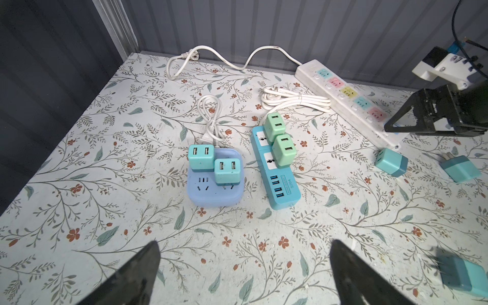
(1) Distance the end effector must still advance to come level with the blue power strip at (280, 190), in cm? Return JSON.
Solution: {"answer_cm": 17.5}
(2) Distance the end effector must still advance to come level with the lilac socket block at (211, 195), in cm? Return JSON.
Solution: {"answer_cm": 16.2}
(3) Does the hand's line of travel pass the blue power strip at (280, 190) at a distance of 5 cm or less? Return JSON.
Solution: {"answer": false}
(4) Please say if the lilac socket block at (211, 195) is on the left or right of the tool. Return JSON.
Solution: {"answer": "left"}
